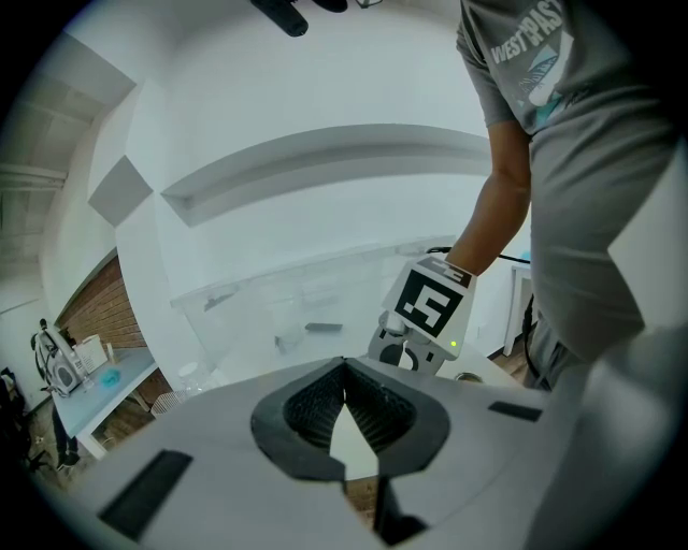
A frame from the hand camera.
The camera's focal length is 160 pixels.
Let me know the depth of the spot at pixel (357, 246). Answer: approx. 66.5 cm
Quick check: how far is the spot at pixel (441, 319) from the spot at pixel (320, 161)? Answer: approx. 70.8 cm
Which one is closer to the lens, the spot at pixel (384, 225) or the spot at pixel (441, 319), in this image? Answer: the spot at pixel (441, 319)
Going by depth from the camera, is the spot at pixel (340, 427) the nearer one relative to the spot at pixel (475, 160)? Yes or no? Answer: yes
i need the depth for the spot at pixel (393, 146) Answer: approx. 59.7 cm
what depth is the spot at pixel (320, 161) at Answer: approx. 58.3 cm
